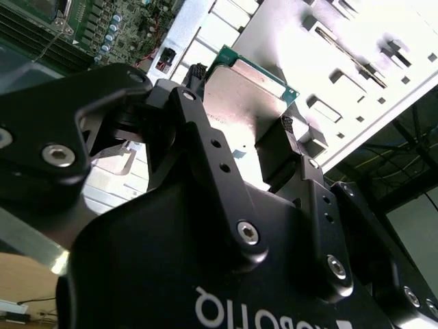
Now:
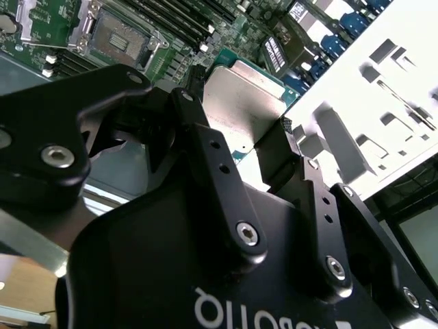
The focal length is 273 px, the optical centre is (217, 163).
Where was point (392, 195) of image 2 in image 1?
[381, 186]
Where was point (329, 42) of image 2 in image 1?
out of view
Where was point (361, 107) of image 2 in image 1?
[306, 65]
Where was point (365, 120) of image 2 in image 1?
[313, 81]
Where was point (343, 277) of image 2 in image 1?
on the gripper
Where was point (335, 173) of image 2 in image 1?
hidden
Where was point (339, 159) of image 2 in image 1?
hidden
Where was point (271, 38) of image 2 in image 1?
out of view
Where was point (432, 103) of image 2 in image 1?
[380, 60]
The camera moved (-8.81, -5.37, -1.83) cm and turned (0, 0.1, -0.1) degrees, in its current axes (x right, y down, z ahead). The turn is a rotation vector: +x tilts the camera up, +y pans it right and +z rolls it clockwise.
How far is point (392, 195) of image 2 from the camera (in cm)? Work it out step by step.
In image 1: (381, 186)
Lens distortion: small
Corrected for the turn = (381, 186) rotated by (0, -0.1, 0.1) degrees = (380, 186)
Disparity in x = 380 − 392 = -12 px
Pixels from centre = 380 − 217 = 163 px
Depth = (focal length × move right − pixels from centre × move ahead) ÷ disparity = (273 × (-8.81) − 163 × (-1.83)) ÷ (-12) = (-2405.13 − (-298.29)) ÷ (-12) = -2106.84 ÷ (-12) = 175.6 cm
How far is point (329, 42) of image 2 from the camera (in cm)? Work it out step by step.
In image 1: out of view, so can't triangulate
Estimated depth ≈ 21.6 cm
